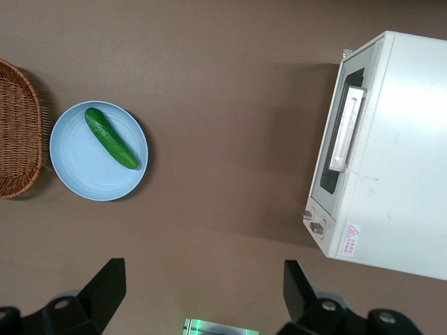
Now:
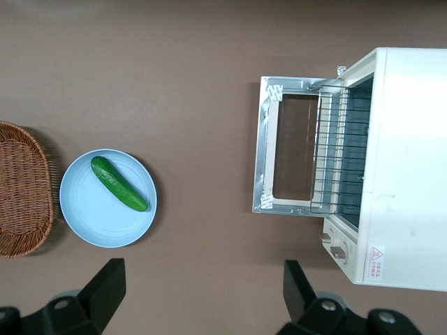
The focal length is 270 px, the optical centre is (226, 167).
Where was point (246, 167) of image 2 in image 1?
[240, 138]
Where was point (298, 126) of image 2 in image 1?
[296, 104]
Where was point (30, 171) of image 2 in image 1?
[21, 114]
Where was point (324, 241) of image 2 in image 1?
[305, 217]
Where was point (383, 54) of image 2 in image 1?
[390, 38]
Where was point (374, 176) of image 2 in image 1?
[362, 158]
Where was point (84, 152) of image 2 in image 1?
[78, 102]
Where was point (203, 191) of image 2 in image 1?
[195, 156]
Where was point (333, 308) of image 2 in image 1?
on the gripper
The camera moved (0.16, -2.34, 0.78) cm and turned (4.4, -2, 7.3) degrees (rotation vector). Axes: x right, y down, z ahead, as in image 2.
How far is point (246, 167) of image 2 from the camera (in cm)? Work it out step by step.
Same point in image 1: (240, 138)
Lens distortion: small
With the camera's turn undone = (240, 138) rotated by (-4.4, 2, -7.3) degrees = (247, 157)
Shift in y = 157 - 167 = -10 px
Pixels from centre = 157 - 167 = -10 px
Depth = (focal length × move down - pixels from centre × move ahead) / shift = (270 × (-2.34) - (-10) × 0.78) / (-10) = (-631.8 - (-7.8)) / (-10) = -624 / (-10) = 62.4 cm
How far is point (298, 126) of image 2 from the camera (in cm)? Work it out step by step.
Same point in image 1: (296, 104)
Lens distortion: small
With the camera's turn undone = (296, 104) rotated by (-4.4, 2, -7.3) degrees = (298, 116)
Shift in y = 116 - 126 = -10 px
Pixels from centre = 116 - 167 = -51 px
Depth = (focal length × move down - pixels from centre × move ahead) / shift = (270 × (-2.34) - (-51) × 0.78) / (-10) = (-631.8 - (-39.78)) / (-10) = -592.02 / (-10) = 59.2 cm
